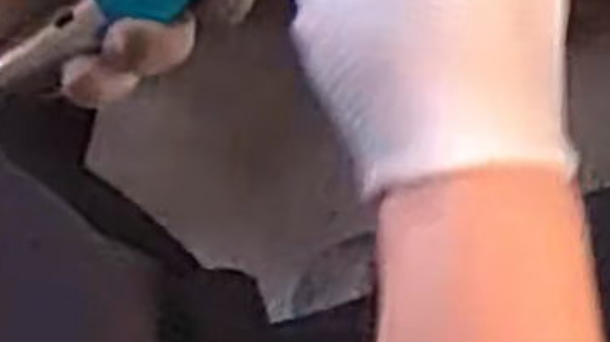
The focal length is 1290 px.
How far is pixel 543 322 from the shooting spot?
1.034 feet

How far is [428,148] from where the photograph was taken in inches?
12.34

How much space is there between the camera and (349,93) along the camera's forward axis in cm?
32.4

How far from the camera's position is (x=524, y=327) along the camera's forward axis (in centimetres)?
31.6

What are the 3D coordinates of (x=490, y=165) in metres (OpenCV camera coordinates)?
(0.045, -0.001, 0.313)

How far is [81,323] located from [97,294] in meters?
0.012

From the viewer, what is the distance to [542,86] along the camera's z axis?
32.0 cm

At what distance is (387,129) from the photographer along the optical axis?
1.037 ft

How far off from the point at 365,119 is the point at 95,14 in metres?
0.144

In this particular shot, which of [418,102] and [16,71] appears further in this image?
[16,71]

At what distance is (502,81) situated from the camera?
1.030 feet

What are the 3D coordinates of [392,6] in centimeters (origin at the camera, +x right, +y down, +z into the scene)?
(2.1, -4.0, 31.4)

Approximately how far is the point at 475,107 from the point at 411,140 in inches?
0.68

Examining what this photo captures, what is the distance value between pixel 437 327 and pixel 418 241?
2.2cm

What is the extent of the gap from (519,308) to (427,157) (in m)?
0.044

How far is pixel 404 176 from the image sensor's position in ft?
1.040

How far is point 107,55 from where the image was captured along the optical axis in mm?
424

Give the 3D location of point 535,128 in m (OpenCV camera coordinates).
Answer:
(0.057, -0.011, 0.318)

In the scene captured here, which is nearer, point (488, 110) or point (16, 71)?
point (488, 110)

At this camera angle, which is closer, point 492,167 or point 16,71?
point 492,167

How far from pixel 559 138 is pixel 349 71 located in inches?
2.18
